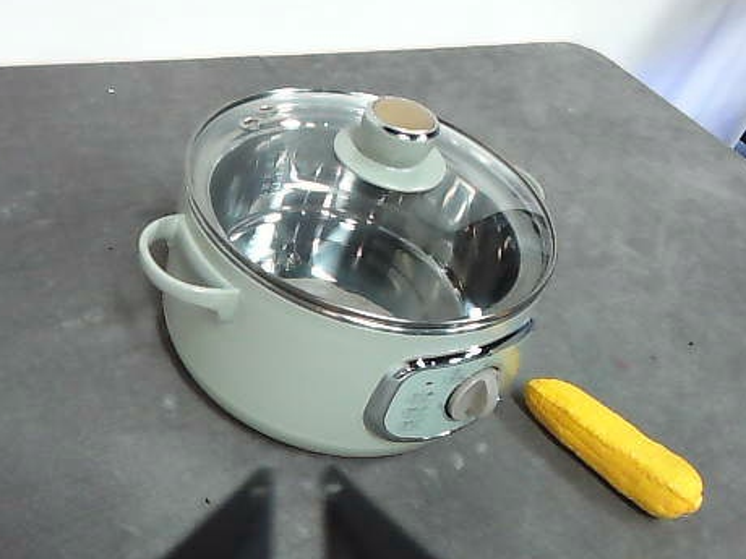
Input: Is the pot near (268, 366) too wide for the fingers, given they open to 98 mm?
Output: yes
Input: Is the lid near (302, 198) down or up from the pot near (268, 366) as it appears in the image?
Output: up
